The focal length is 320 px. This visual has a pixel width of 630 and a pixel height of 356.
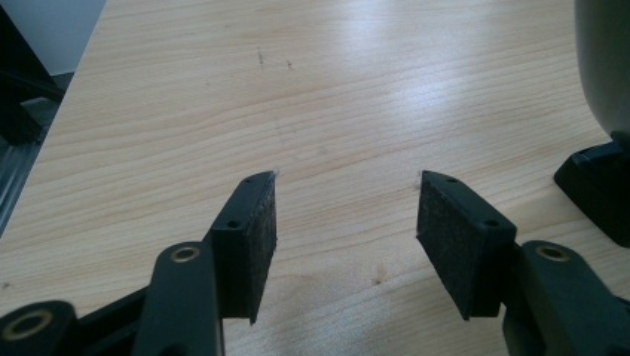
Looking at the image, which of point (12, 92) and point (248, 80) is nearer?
point (248, 80)

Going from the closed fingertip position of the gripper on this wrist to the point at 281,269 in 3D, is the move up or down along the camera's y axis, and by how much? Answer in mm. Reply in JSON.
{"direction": "down", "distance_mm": 33}

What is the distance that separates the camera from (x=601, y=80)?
0.102 meters

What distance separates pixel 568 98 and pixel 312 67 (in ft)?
0.574

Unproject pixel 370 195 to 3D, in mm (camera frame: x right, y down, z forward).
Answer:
(28, 9, 165)

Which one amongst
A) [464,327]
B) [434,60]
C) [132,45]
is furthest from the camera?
[132,45]

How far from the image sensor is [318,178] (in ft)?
0.570

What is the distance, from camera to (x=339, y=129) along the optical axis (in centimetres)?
20.0

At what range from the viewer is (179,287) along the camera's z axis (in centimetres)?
5.7

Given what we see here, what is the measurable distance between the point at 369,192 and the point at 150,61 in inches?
8.80

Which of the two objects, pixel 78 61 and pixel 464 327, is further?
pixel 78 61

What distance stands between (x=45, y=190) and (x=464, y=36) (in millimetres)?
317

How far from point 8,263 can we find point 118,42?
227mm

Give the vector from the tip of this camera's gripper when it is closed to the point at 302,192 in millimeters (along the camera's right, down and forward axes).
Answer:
(-17, 0, 55)

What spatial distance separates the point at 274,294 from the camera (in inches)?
5.25

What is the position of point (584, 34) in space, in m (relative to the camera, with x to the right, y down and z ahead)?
(0.084, -0.044, 0.100)

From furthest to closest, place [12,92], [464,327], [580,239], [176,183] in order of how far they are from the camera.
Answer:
[12,92] > [176,183] > [580,239] > [464,327]

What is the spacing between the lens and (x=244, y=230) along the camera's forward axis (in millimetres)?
71

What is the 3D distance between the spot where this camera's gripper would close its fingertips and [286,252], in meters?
0.048

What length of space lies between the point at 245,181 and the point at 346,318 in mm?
69

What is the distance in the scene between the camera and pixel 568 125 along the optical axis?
0.191 metres

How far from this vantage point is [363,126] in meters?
0.200

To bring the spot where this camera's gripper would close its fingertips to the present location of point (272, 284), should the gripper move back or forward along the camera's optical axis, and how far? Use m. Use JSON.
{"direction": "forward", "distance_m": 0.023}

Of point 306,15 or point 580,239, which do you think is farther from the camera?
point 306,15

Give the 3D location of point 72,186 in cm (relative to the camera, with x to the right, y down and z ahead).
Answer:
(-13.8, 0.5, 18.1)

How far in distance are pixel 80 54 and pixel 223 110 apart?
1443 mm

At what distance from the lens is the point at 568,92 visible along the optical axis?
0.212m
